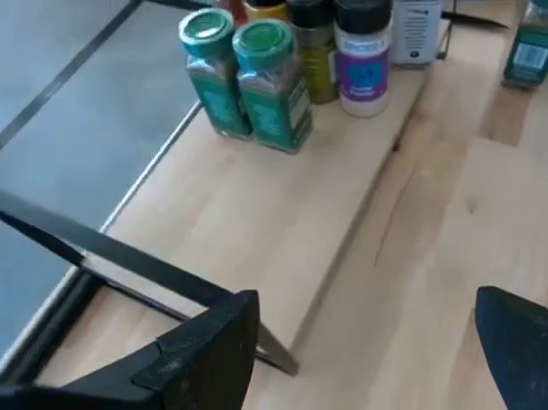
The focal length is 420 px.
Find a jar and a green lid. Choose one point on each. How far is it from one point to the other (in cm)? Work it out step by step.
Jar: at (268, 76), depth ~ 31.3 cm
Green lid: at (207, 26), depth ~ 31.6 cm
Gap in the image plane ~ 6.2 cm
Depth gap = 31.6 - 31.3 = 0.3 cm
Total distance = sqrt(gap in the image plane**2 + depth gap**2) = sqrt(6.2**2 + 0.3**2) = 6.2 cm
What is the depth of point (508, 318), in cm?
8.9
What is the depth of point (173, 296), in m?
0.324
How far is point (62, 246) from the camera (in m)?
0.321
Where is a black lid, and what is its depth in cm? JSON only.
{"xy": [368, 21], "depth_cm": 31.4}
